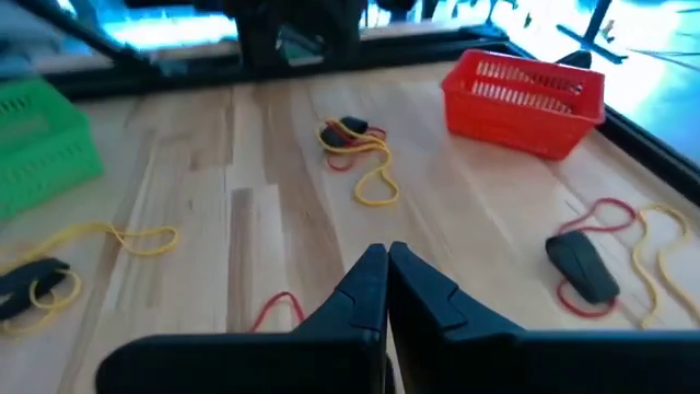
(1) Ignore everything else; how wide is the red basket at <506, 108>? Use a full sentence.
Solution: The width of the red basket at <506, 108> is 14.5 centimetres.
